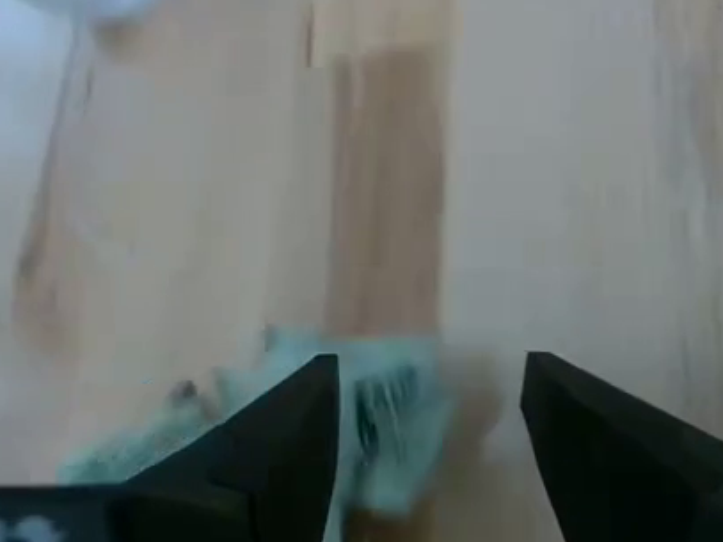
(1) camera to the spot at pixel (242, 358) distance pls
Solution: 13.3 centimetres from the camera.
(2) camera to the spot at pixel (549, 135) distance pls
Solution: 11.8 centimetres from the camera.
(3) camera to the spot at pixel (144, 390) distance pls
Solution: 14.2 centimetres from the camera.
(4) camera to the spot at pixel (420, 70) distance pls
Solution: 13.5 centimetres from the camera.
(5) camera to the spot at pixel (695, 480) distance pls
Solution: 5.9 centimetres from the camera.
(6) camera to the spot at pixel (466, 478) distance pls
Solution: 10.7 centimetres from the camera.
